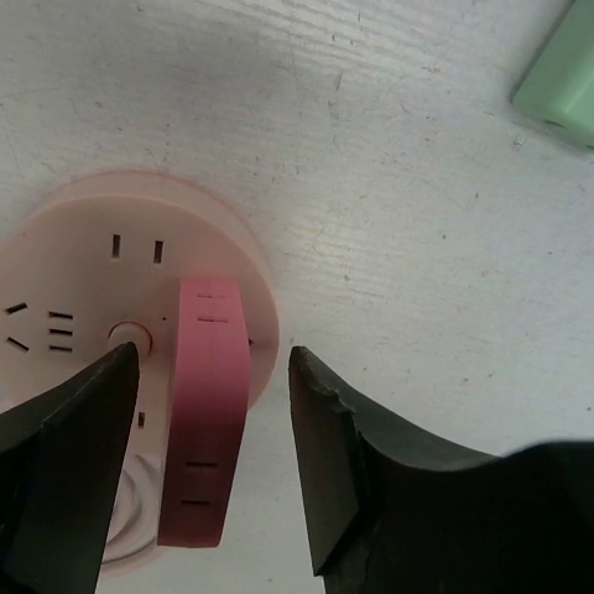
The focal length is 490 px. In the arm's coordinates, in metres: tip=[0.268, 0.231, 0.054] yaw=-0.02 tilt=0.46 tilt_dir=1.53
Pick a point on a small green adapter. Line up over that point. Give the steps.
Small green adapter: at (574, 89)
Spot straight below the gripper: (212, 358)
Offset right in the image ≈ 0.100 m
Offset up in the image ≈ 0.078 m
Image right, in the arm's axes = (cos(yaw), sin(yaw)) = (cos(-0.02), sin(-0.02)) = (1.000, -0.020)
Image up, in the arm's axes = (-sin(yaw), cos(yaw)) = (0.020, 1.000)
Move = offset right × image right + offset up × image up = 0.100 × (1.000, -0.020) + 0.078 × (0.020, 1.000) = (0.102, 0.076) m
Target = tip + move = (0.268, 0.231) + (0.102, 0.076) = (0.370, 0.307) m
Length of the move = √(0.102² + 0.076²) = 0.127 m
Lined up to begin with (within 0.02 m)? 0.127 ≥ 0.02, so no
